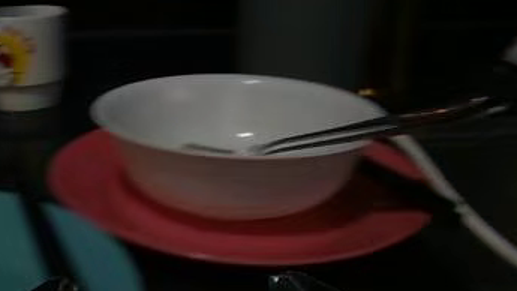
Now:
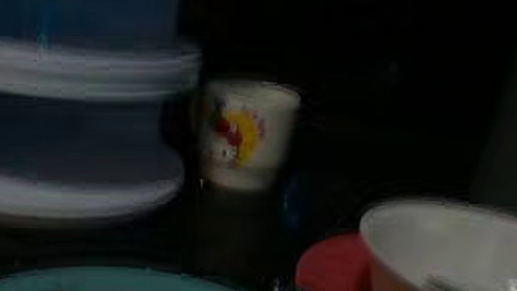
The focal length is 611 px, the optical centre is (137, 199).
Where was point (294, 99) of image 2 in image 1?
[59, 9]
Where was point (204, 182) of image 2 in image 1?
out of view
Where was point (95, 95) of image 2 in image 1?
out of view
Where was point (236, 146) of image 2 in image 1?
[10, 67]
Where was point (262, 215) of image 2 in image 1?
[46, 128]
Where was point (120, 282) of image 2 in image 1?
out of view
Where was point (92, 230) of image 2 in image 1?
out of view
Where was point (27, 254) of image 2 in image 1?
out of view
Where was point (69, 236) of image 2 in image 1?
out of view
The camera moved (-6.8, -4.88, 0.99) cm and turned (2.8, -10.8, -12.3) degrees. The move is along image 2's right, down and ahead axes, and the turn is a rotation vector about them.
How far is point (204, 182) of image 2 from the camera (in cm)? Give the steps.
Same point in image 1: out of view, so can't triangulate
Estimated depth ≈ 53.0 cm
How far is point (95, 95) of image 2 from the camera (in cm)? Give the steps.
Same point in image 1: out of view, so can't triangulate
Estimated depth ≈ 39.5 cm
